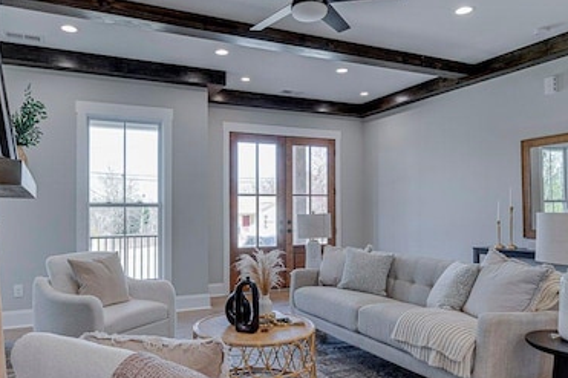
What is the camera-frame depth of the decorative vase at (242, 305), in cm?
287.3
